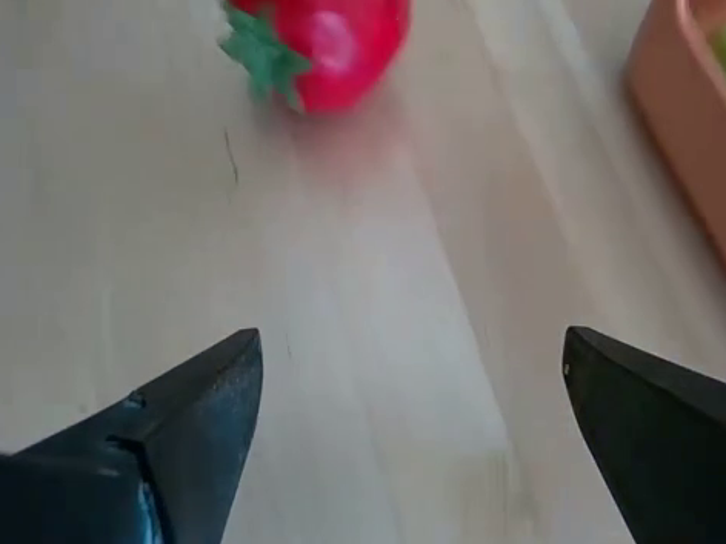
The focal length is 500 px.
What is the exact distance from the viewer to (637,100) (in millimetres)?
209

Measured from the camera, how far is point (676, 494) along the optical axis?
7.3 centimetres

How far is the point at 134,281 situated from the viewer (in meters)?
0.194

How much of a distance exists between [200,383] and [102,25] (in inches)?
8.93

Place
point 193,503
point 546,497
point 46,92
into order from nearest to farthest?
point 193,503
point 546,497
point 46,92

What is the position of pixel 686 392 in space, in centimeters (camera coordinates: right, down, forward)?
(4.8, 1.8, 7.4)

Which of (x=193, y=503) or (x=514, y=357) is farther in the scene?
(x=514, y=357)

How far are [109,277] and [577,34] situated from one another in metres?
0.230

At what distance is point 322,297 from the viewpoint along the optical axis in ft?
0.629

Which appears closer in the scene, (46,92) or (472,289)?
(472,289)

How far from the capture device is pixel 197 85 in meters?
0.223

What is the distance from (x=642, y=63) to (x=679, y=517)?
0.183 meters

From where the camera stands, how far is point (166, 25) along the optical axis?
0.769 feet

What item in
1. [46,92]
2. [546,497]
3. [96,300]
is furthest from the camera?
[46,92]

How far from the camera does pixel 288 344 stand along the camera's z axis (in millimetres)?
186

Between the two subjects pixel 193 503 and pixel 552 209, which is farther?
pixel 552 209

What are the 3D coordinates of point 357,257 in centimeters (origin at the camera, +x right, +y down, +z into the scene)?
(-0.2, -0.6, 19.7)

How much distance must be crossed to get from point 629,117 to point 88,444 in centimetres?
23.3

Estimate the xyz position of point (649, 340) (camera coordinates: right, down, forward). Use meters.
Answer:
(0.107, 0.025, 0.186)

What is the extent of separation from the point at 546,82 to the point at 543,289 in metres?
0.097

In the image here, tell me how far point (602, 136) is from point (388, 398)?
0.143 metres

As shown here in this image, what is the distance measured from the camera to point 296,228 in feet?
0.659

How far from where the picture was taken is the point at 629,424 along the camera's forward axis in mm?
83
